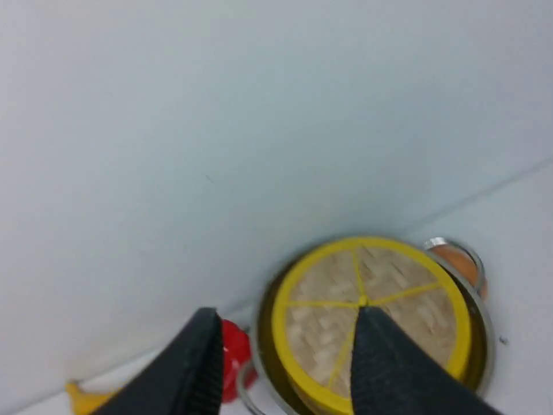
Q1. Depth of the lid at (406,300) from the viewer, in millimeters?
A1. about 605 mm

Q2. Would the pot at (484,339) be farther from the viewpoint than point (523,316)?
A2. no

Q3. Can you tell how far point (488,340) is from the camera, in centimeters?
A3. about 59.8 cm

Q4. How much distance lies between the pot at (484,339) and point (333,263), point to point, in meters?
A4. about 0.194 m

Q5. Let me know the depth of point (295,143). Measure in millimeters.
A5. about 535 mm

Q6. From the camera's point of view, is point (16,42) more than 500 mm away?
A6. no

